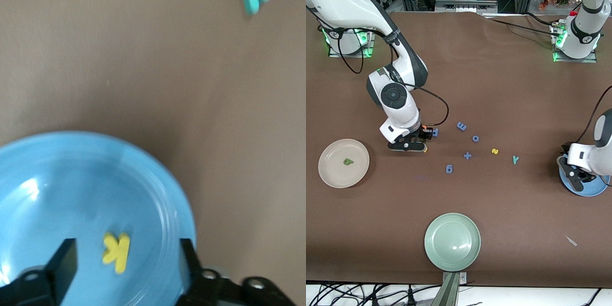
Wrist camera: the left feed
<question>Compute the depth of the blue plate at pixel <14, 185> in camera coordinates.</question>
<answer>17.6 cm</answer>
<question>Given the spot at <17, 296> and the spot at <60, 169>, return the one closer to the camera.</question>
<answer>the spot at <17, 296></answer>
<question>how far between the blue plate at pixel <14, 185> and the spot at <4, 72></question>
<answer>8.1 cm</answer>
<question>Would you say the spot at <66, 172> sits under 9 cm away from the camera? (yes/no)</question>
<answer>no</answer>
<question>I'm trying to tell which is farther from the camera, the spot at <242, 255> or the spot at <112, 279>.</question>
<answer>the spot at <242, 255></answer>
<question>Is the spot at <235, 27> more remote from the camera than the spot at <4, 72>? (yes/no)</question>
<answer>yes</answer>
